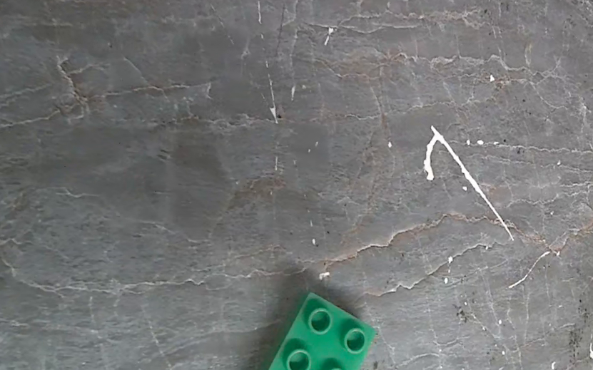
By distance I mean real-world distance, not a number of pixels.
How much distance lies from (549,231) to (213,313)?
172mm

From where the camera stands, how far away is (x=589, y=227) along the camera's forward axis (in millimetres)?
241

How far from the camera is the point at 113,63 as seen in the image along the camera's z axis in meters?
0.211

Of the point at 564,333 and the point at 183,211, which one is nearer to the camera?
the point at 183,211

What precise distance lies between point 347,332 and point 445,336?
6.0cm

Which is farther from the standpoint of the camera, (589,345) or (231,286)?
(589,345)

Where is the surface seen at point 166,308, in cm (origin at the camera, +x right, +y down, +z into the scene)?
(-4.6, 4.5, 19.9)

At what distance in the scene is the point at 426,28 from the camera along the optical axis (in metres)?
0.240

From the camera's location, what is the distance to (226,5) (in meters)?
0.223

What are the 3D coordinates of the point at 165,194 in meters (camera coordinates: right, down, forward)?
(-0.047, 0.005, 0.206)

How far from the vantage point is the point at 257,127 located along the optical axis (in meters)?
0.217

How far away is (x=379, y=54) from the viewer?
0.232 m

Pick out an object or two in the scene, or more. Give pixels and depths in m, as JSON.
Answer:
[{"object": "floor", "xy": [43, 118], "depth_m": 0.204}]

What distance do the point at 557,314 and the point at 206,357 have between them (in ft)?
0.572

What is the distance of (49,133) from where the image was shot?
203 millimetres

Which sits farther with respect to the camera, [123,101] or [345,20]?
[345,20]

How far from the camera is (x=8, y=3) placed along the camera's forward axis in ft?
0.683

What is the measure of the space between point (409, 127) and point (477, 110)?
0.135ft
